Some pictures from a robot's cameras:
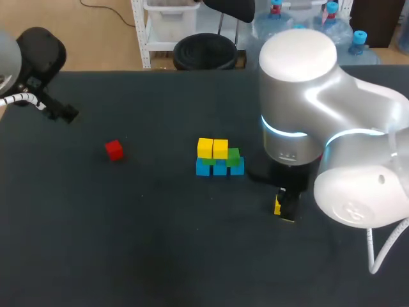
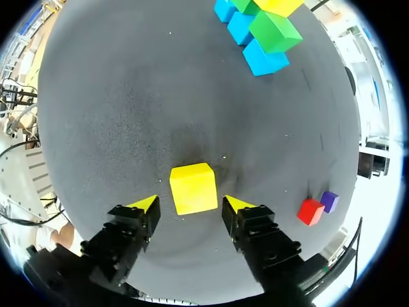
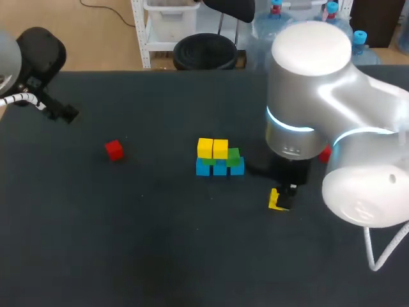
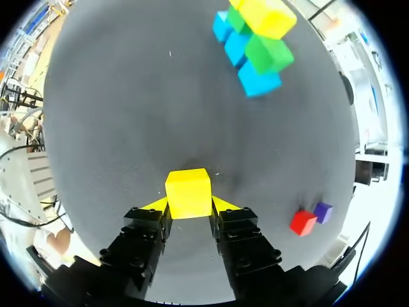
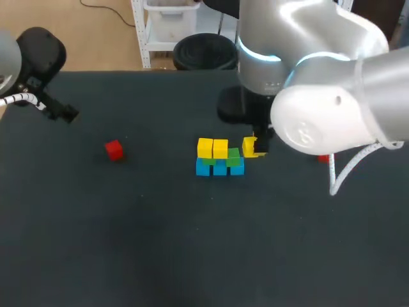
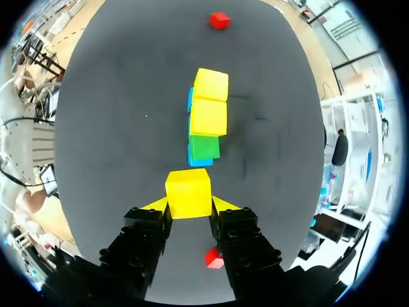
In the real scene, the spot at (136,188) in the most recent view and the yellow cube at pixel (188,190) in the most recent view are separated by 14.3 centimetres, point to point.
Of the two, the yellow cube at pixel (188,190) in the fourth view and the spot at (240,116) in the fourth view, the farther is the spot at (240,116) in the fourth view.
